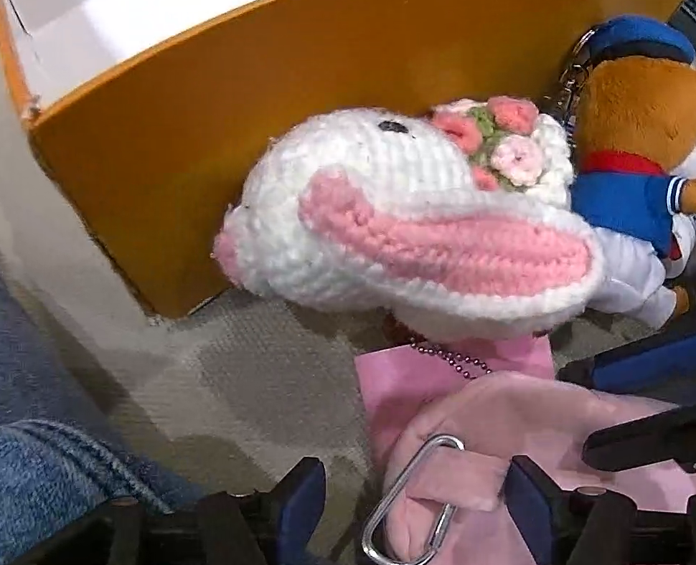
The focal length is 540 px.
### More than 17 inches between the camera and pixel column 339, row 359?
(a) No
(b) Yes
(a) No

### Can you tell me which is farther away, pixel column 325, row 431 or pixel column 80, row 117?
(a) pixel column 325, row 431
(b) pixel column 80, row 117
(a) pixel column 325, row 431

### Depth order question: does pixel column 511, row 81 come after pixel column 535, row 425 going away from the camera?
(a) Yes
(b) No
(a) Yes

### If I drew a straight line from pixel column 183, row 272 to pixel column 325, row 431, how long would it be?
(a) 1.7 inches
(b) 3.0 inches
(b) 3.0 inches

